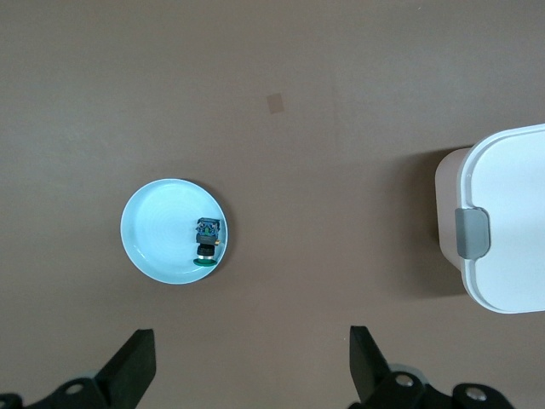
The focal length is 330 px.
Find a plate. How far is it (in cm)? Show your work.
Position in the image: (149, 226)
Opposite edges: (120, 231), (227, 231)
Size in the image = 227 - 120 = 107 px
Physical size: about 18.5 cm
Distance = focal length * physical size / size in the image = 330 * 18.5 / 107 = 57.1 cm
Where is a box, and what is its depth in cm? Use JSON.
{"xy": [511, 214], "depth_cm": 39.8}
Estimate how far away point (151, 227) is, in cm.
57.6
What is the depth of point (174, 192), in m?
0.565
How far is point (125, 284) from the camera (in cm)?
59.9
